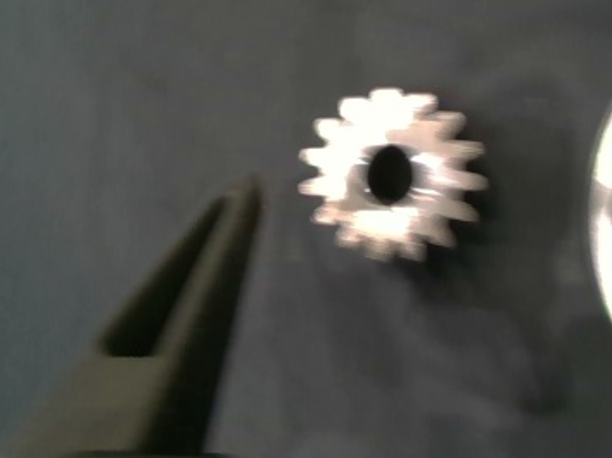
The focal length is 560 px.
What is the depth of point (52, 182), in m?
0.17
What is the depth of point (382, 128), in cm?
14.5
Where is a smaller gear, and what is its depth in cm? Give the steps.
Pixel: (408, 211)
Opposite edges: (390, 257), (397, 89)
Span in the image = sqrt((397 - 390)^2 + (257 - 89)^2) = 168 px
Physical span ≈ 4.4 cm
Distance from the camera = focal length * physical span / span in the image = 560 * 4.4 / 168 = 14.7 cm
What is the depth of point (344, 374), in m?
0.17
